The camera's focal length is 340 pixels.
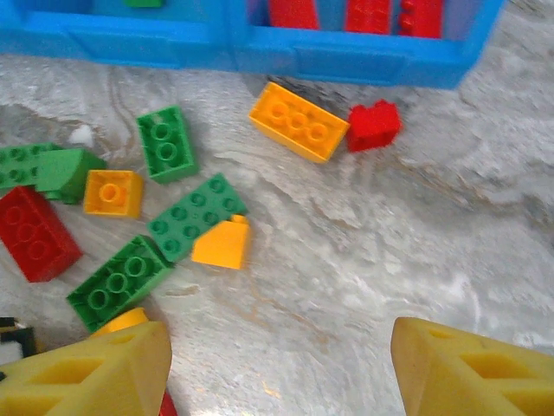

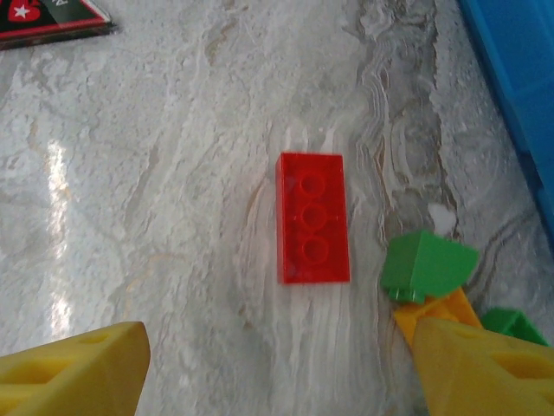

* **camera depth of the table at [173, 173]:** 177 millimeters.
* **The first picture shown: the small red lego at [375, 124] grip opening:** 35 millimeters.
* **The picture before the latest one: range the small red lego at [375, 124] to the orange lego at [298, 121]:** 52 millimeters.
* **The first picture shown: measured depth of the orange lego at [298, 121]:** 239 millimeters.
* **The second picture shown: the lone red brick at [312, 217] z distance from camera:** 164 millimeters.
